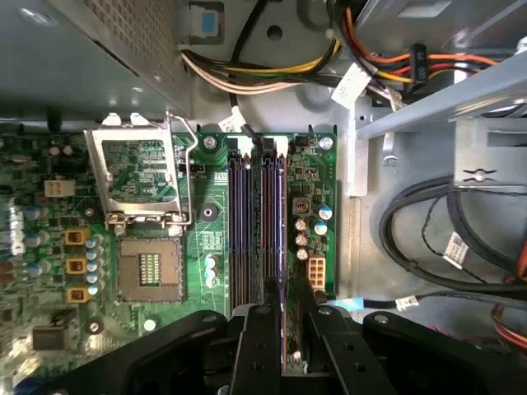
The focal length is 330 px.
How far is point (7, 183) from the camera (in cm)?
20.0
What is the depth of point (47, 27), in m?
0.077
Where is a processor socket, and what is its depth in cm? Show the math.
Pixel: (149, 263)
Edges: (118, 269), (182, 269)
Apparent size = 182 - 118 = 64 px
Actual size ~ 4.1 cm
Depth = focal length * actual size / apparent size = 330 * 4.1 / 64 = 21.1 cm
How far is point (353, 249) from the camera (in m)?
0.221
